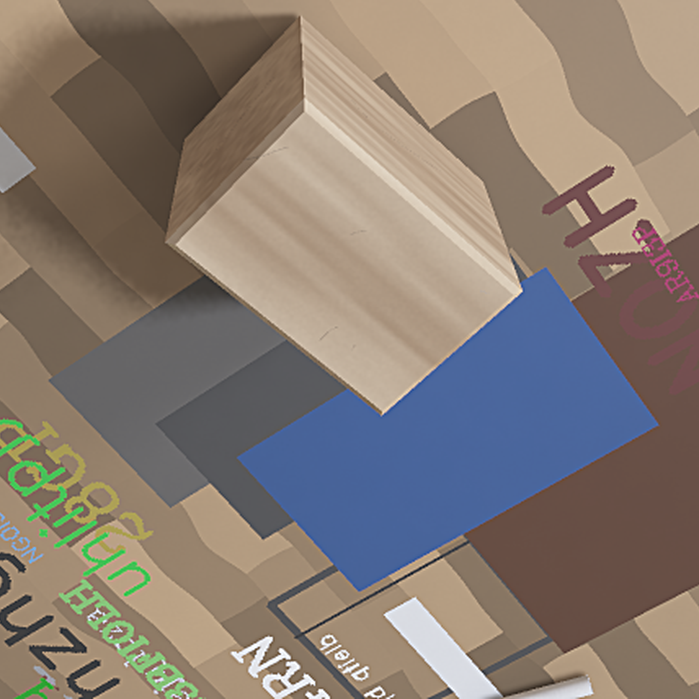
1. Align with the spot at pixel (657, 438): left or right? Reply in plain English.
That's right.
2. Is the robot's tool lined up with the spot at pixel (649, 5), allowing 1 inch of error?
no
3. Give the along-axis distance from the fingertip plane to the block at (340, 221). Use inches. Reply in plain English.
Still 2.8 inches.
